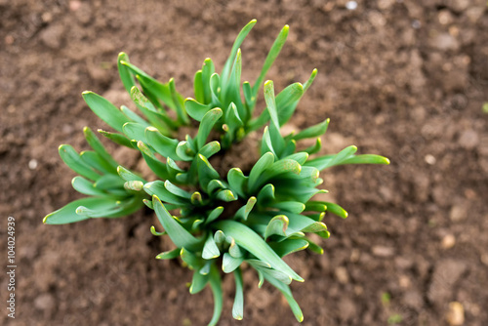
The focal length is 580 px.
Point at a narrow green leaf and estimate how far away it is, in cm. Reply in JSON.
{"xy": [256, 246], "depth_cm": 41.5}
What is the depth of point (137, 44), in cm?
59.8
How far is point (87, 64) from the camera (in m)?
0.587
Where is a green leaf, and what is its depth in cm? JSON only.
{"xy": [91, 210], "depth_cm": 43.1}
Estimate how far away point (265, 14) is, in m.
0.613
